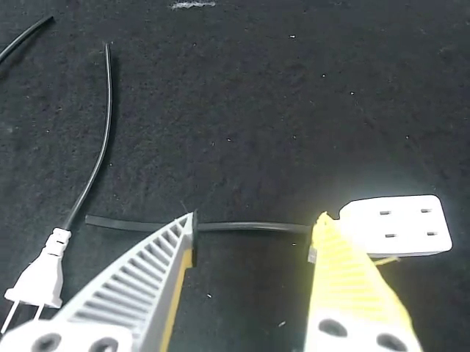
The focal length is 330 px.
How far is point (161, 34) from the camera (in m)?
0.248
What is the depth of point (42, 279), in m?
0.163
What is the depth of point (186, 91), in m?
0.227
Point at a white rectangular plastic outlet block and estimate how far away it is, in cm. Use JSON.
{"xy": [396, 235], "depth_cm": 16.9}
